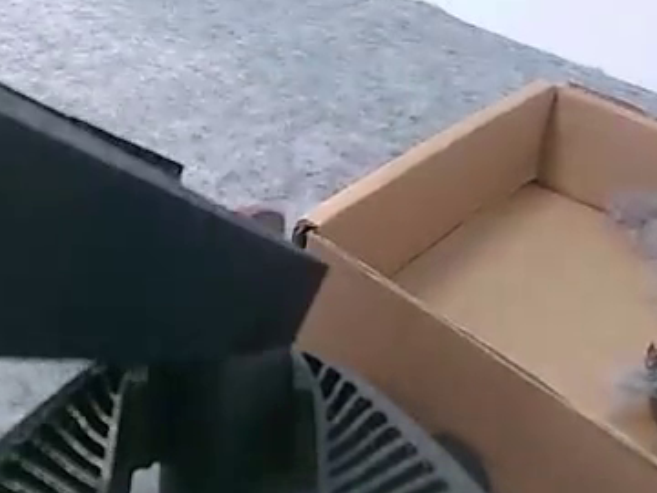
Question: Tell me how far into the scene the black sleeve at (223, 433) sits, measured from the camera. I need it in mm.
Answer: 110 mm

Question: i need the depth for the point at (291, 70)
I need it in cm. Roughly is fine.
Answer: 35 cm

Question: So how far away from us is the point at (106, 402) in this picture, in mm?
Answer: 103 mm

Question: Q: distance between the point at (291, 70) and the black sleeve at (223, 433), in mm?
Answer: 258 mm

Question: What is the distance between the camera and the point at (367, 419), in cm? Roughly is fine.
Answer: 10 cm

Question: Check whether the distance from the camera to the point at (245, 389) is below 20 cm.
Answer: yep

